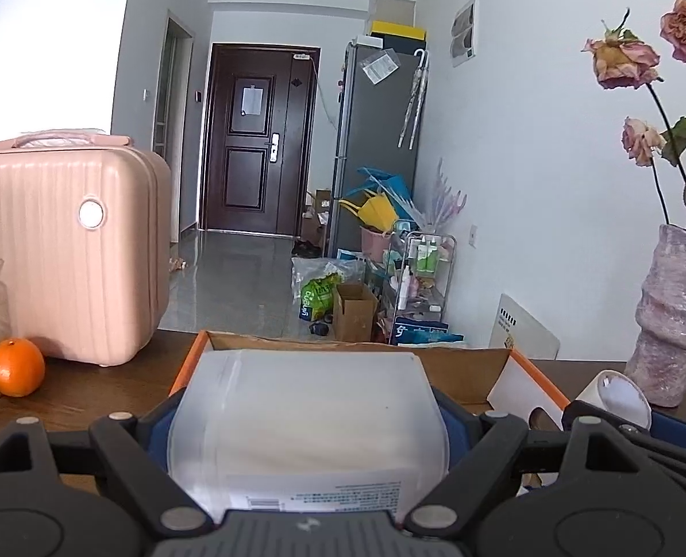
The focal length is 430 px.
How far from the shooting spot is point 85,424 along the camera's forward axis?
32.4 centimetres

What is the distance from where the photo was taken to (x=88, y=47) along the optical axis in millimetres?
2058

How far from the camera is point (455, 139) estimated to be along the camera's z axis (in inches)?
85.02

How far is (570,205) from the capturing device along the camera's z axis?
1119 mm

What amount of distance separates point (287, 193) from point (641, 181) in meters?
4.107

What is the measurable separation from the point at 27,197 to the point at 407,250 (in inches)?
69.10

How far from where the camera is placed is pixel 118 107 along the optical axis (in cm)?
230.3

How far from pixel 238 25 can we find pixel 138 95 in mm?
2028

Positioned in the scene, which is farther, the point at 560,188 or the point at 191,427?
the point at 560,188

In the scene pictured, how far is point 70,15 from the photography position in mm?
1964

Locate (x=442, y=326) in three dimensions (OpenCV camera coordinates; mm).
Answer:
(472, 225, 2001)

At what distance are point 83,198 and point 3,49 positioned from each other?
302.1 cm

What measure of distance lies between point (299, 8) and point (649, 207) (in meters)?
4.223

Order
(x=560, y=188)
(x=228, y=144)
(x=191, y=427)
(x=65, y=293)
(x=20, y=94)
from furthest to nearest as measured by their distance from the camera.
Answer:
(x=228, y=144)
(x=20, y=94)
(x=560, y=188)
(x=65, y=293)
(x=191, y=427)

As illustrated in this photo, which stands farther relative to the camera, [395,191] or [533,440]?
[395,191]

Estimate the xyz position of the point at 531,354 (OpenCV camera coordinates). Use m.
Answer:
(0.586, 0.231, 1.230)

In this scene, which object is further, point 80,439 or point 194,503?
point 80,439

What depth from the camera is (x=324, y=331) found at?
8.076 ft

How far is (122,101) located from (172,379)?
8.517ft

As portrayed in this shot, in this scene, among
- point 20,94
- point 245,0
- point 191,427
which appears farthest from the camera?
point 245,0

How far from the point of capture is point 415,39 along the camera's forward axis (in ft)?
9.026

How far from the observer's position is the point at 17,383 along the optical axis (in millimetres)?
317

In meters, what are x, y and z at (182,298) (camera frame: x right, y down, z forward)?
(-1.077, 0.131, 2.762)
